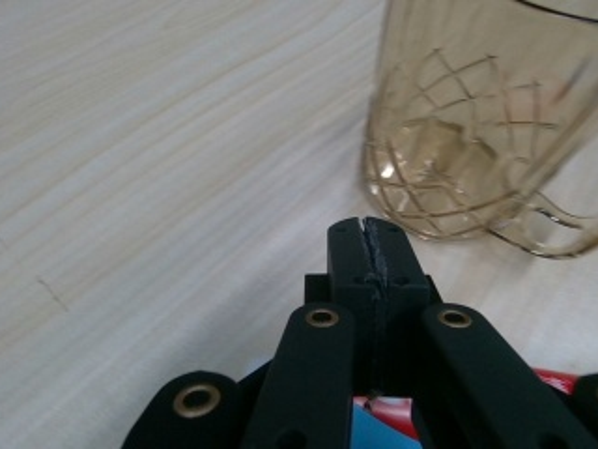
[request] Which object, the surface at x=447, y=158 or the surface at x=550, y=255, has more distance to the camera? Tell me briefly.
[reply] The surface at x=550, y=255 lies farther out.
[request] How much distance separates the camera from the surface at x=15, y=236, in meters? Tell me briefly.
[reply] 0.162 m, roughly.
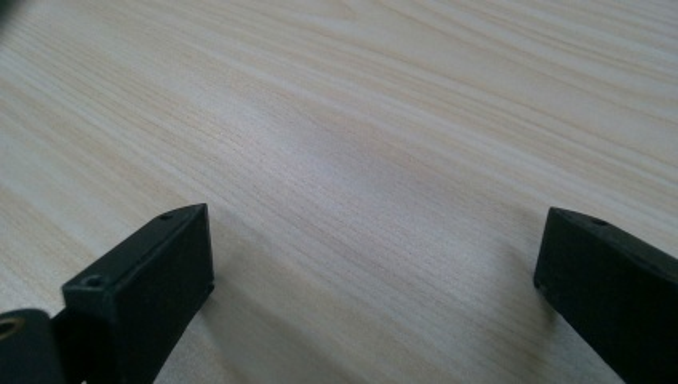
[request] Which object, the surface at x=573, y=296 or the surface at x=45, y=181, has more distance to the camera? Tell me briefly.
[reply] The surface at x=45, y=181 lies farther out.
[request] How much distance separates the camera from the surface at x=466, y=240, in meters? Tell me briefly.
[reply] 0.106 m, roughly.
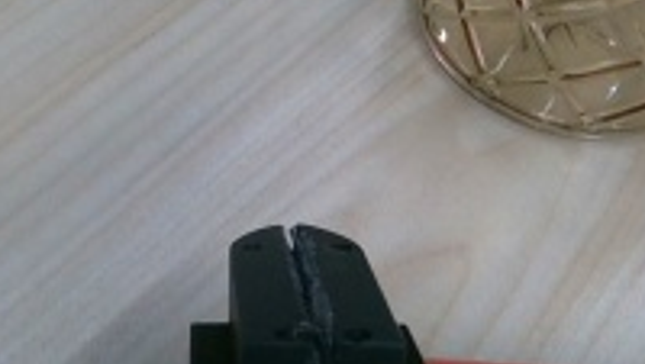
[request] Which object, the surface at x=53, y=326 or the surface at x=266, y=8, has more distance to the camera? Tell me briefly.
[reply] The surface at x=266, y=8 lies farther out.
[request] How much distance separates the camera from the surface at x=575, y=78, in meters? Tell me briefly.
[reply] 0.144 m, roughly.
